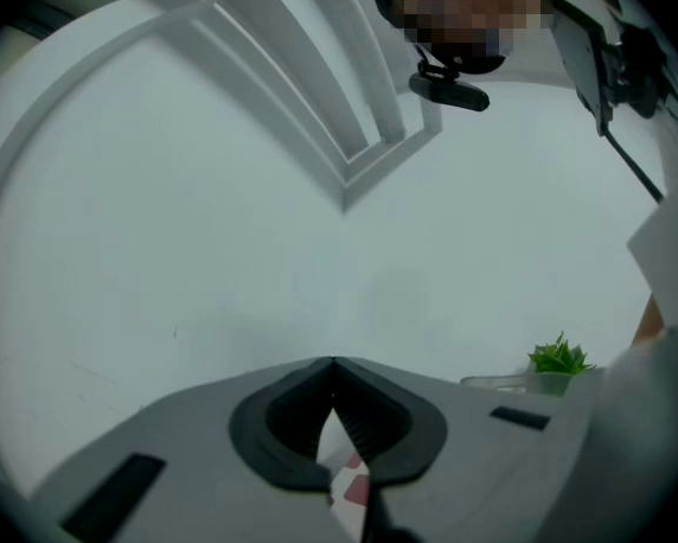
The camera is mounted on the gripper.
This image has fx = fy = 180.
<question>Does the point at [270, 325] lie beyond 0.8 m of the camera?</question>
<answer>No</answer>
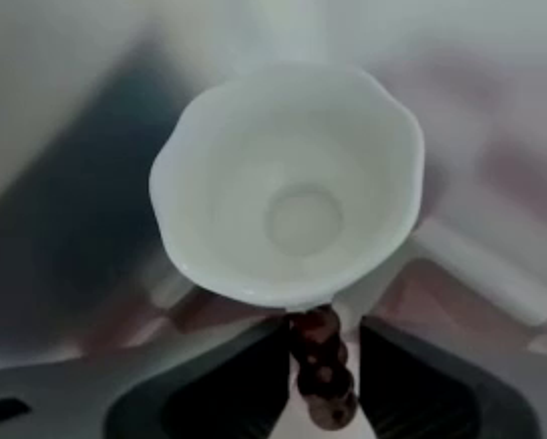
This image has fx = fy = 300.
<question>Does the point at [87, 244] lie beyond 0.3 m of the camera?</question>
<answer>No</answer>
